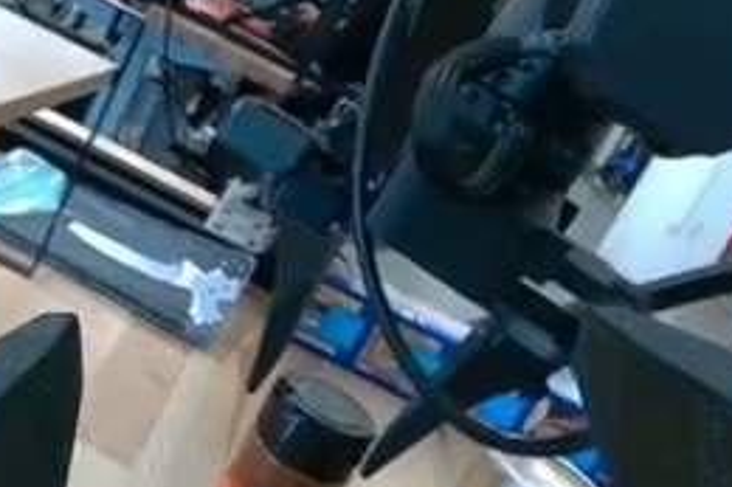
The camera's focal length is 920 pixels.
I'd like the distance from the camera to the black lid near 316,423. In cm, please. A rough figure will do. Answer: Looks like 35 cm.
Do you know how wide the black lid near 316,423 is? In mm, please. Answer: roughly 42 mm
